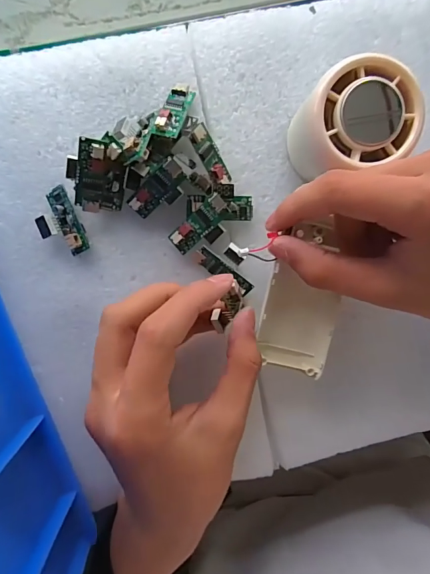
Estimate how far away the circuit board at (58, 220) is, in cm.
22.2
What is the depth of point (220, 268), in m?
0.223
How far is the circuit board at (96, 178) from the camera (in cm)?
21.2
